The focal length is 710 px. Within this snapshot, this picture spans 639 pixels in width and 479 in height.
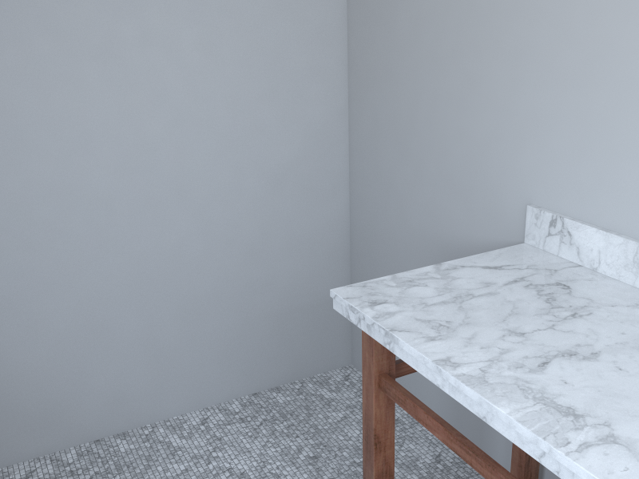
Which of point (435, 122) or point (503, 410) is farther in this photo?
point (435, 122)

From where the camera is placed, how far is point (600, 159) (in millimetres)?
1714

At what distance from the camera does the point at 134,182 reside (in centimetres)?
242

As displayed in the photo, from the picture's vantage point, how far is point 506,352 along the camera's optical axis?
1389mm

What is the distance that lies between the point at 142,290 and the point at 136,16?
37.2 inches

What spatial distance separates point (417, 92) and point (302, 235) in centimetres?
77

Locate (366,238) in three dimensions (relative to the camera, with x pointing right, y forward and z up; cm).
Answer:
(18, 279, 0)

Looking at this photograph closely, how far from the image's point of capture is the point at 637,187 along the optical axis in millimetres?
1635

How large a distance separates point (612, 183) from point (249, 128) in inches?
51.9

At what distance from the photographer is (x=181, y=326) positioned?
105 inches

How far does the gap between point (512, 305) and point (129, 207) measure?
4.60ft

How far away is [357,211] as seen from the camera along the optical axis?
282cm

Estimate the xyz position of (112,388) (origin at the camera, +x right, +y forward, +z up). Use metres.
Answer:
(-0.76, 2.60, -0.55)

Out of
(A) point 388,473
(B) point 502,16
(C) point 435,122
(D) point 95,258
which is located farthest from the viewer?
(D) point 95,258

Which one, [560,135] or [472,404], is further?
[560,135]

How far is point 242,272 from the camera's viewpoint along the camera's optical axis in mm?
2719

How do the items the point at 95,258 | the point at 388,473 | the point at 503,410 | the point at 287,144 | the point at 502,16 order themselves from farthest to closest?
the point at 287,144 → the point at 95,258 → the point at 502,16 → the point at 388,473 → the point at 503,410

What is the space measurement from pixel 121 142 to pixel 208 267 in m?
0.57

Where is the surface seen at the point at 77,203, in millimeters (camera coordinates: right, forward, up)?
(-802, 2350, 121)

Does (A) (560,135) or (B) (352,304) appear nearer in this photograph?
(B) (352,304)

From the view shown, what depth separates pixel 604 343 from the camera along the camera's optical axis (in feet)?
4.63

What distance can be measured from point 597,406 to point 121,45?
1789mm

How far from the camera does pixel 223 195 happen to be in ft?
8.50
